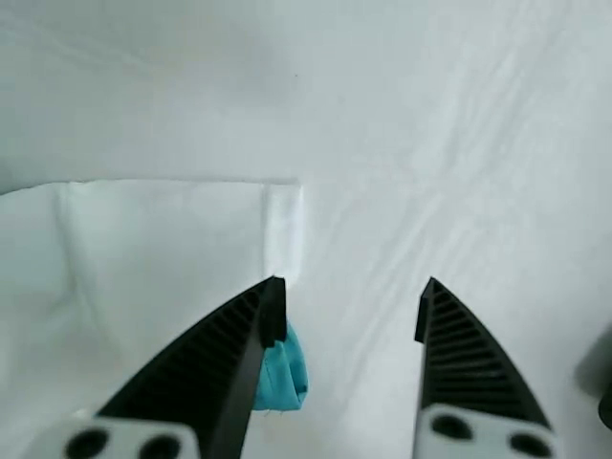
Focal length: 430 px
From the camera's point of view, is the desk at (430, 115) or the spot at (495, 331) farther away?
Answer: The spot at (495, 331).
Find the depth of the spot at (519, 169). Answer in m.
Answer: Roughly 0.198 m.
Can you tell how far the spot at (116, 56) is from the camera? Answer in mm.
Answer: Roughly 186 mm.
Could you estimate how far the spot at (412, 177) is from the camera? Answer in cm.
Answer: Roughly 20.0 cm.
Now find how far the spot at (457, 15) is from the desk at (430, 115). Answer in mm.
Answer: Roughly 40 mm.
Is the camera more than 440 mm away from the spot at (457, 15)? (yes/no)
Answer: No.
